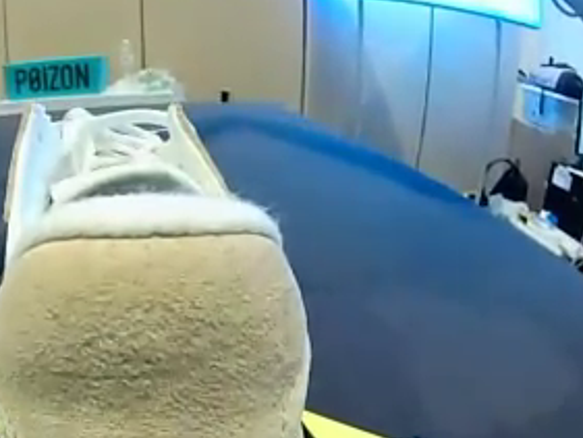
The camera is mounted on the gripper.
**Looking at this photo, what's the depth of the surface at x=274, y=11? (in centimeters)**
That's 202.5 centimeters.

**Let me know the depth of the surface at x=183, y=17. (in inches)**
The depth is 78.0 inches.

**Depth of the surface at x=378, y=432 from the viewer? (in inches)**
Depth: 6.7 inches.

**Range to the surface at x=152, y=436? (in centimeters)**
Somewhere near 6.1 centimeters.

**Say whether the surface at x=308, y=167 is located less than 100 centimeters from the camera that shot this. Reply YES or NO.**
YES

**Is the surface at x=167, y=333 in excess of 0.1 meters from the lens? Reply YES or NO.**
NO

